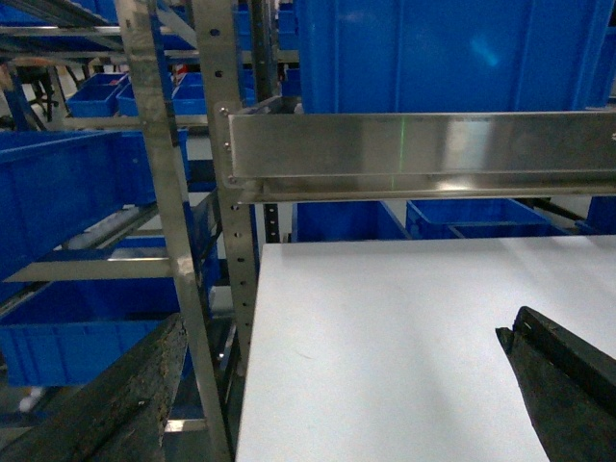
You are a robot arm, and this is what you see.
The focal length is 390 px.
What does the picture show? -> A metal rack with blue bins or panels stands behind a plain white surface, with dark gripper fingers at the lower edges.
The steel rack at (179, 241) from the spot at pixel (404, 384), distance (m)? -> 0.422 m.
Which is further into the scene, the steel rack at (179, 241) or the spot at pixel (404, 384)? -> The steel rack at (179, 241).
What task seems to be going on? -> The gripper seems to be positioned over a bare white surface in front of a metal rack, not holding anything.
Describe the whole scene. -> A grey metal frame with upright posts and horizontal beams fills the background, with blue box-like shapes on and behind it. In front is an empty white surface. Two dark gripper fingers reach in from the lower left and lower right.
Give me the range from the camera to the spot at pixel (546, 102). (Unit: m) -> 0.441 m.
